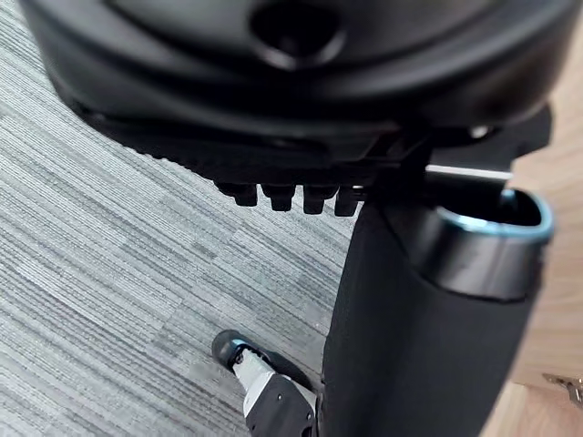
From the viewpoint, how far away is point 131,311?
48.5cm

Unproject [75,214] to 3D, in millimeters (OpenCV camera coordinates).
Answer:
(-420, -33, 500)

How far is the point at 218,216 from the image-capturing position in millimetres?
548

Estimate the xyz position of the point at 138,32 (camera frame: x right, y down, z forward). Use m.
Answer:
(-0.024, -0.029, 0.039)

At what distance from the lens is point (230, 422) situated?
1.548 ft

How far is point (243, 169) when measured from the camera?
0.072 m

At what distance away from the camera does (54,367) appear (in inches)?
17.47

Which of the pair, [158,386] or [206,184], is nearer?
[158,386]

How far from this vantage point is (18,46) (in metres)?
0.530

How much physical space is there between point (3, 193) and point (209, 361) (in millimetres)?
478

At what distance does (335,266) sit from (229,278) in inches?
8.56

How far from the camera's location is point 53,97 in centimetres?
52.6

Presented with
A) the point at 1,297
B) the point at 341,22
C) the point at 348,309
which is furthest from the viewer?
the point at 1,297

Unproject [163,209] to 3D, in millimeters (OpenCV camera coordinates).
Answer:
(-273, -44, 531)

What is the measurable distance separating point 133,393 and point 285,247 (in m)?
0.363

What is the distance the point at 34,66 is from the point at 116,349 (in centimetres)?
57.8

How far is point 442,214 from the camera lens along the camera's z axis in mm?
46

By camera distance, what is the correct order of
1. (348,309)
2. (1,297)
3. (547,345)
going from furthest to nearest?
(1,297) → (547,345) → (348,309)

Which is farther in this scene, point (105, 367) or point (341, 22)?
point (105, 367)

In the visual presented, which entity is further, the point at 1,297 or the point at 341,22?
the point at 1,297

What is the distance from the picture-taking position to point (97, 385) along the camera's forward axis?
0.450 metres

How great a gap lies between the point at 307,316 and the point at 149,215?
0.364m

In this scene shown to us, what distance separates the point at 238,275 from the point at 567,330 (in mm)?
495
